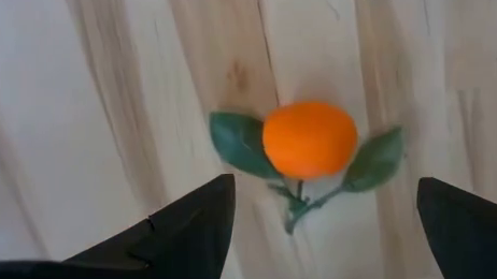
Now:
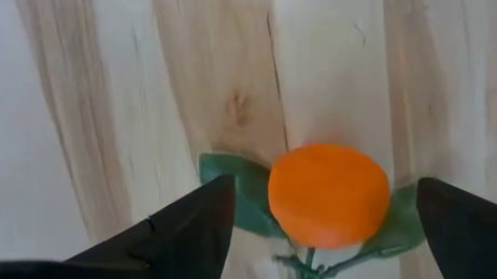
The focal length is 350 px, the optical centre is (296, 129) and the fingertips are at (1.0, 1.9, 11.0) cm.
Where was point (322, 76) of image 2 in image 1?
[304, 47]
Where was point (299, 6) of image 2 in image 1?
out of view
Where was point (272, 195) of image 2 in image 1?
[266, 142]
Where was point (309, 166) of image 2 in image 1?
[295, 119]
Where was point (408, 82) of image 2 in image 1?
[376, 50]
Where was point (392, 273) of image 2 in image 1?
[370, 204]
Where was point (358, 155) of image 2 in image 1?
[335, 109]
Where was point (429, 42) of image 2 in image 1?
[393, 16]
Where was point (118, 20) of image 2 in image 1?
[142, 9]
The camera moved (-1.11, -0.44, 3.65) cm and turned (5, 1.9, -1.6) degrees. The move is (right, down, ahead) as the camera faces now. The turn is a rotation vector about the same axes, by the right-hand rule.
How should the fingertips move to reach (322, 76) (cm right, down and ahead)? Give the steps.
Same point in image 1: (304, 47)
Lens distortion: small
Without the rotation = (304, 47) rotated by (-5, -1.9, 1.6) degrees = (294, 79)
Disparity in x = 294 − 322 = -28 px
Pixels from centre = 294 − 296 = -2 px
Depth = (focal length × move right − pixels from centre × move ahead) / disparity = (350 × (-1.11) − (-2) × 3.65) / (-28) = (-388.5 − (-7.3)) / (-28) = -381.2 / (-28) = 13.6 cm
Right of the camera = (x − centre x) × depth / focal length = (322 − 296) × 13.6 / 350 = 1.0 cm
Down from the camera = (y − centre y) × depth / focal length = (76 − 129) × 13.6 / 350 = -2.1 cm
Offset = (right, down, depth) − fingertips = (1.0, -2.1, 13.6) − (1.0, 1.9, 11.0) = (0.0, -4.0, 2.6) cm
Is that point where the fingertips would close? no
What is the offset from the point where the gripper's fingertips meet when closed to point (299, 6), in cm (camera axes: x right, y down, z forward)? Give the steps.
Same point in image 1: out of view, so can't triangulate
Depth by eye ≈ 13.1 cm
Right of the camera = (x − centre x) × depth / focal length = (299 − 296) × 13.1 / 350 = 0.1 cm
Down from the camera = (y − centre y) × depth / focal length = (6 − 129) × 13.1 / 350 = -4.6 cm
Offset = (right, down, depth) − fingertips = (0.1, -4.6, 13.1) − (1.0, 1.9, 11.0) = (-0.9, -6.5, 2.1) cm
Is that point where the fingertips would close? no
